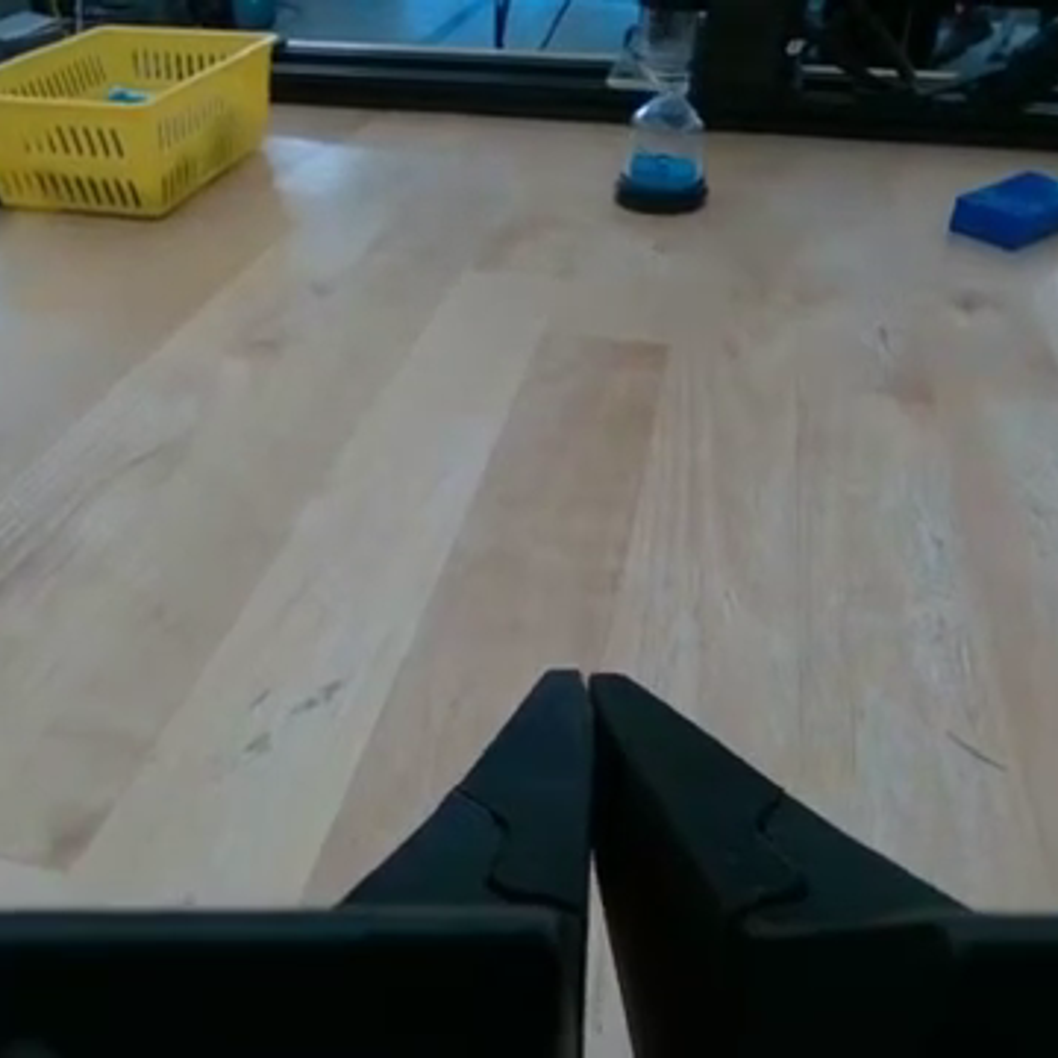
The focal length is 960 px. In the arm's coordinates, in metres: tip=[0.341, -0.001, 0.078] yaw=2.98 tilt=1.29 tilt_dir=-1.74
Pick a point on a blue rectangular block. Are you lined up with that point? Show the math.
Blue rectangular block: pixel (1024, 207)
Going straight down, the gripper lands: below the image
Error right in the image ≈ 0.231 m
Error up in the image ≈ 0.356 m
Image right, in the arm's axes = (cos(yaw), sin(yaw)) = (cos(2.98), sin(2.98)) = (-0.987, 0.161)
Image up, in the arm's axes = (-sin(yaw), cos(yaw)) = (-0.161, -0.987)
Move = error right × image right + error up × image up = 0.231 × (-0.987, 0.161) + 0.356 × (-0.161, -0.987) = (-0.285, -0.314) m
Goal = tip + move = (0.341, -0.001) + (-0.285, -0.314) = (0.056, -0.315) m
Length of the move = √((-0.285)² + (-0.314)²) = 0.424 m
Lined up (within 0.02 m)? 0.424 ≥ 0.02, so no
